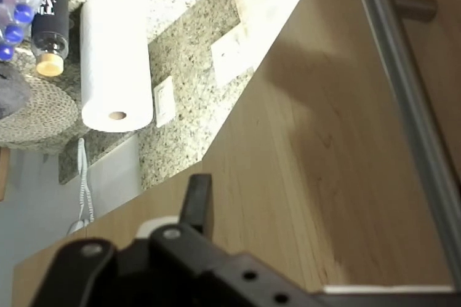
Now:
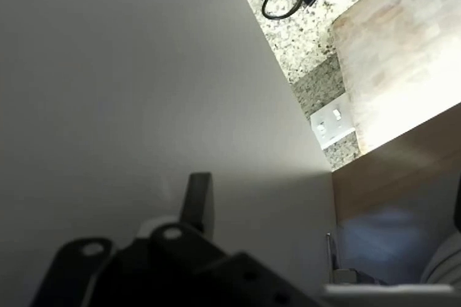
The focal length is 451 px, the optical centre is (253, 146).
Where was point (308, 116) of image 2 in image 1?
[209, 46]
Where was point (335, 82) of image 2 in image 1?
[232, 8]
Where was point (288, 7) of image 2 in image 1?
out of view
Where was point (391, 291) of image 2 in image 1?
on the gripper
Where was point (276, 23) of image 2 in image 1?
out of view
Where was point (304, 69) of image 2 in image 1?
out of view
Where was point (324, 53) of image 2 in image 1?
out of view
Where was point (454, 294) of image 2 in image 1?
on the gripper
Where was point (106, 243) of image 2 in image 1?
on the gripper
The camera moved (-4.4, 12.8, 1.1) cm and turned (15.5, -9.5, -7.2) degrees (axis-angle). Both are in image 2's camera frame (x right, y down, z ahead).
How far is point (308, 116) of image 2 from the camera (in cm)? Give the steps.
Match in image 1: (209, 46)
Lens distortion: small
With the camera's turn undone = (209, 46) rotated by (-15.5, 9.5, 7.2) degrees = (289, 170)
Parallax in y = 170 - 116 = 54 px
Pixels from centre = 170 - 146 = 24 px
Depth = (focal length * move down - pixels from centre * move ahead) / parallax = (451 * 12.8 - 24 * 1.1) / 54 = (5772.8 - 26.4) / 54 = 5746.4 / 54 = 106.4 cm
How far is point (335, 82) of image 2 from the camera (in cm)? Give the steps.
Match in image 1: (232, 8)
Lens distortion: small
With the camera's turn undone = (232, 8) rotated by (-15.5, 9.5, 7.2) degrees = (316, 137)
Parallax in y = 137 - 82 = 55 px
Pixels from centre = 137 - 146 = -9 px
Depth = (focal length * move down - pixels from centre * move ahead) / parallax = (451 * 12.8 - (-9) * 1.1) / 55 = (5772.8 - (-9.9)) / 55 = 5782.7 / 55 = 105.1 cm
